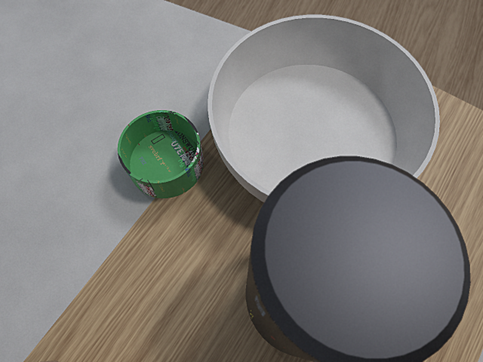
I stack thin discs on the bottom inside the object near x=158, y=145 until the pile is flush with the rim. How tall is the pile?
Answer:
1 inch
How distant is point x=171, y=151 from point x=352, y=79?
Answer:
6 inches
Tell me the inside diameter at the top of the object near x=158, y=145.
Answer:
2 inches
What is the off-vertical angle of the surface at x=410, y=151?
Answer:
19 deg
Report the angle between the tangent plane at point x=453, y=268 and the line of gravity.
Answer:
90 deg
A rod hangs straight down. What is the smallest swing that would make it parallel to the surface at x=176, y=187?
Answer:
0 deg
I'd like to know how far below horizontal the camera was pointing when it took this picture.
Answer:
68 deg
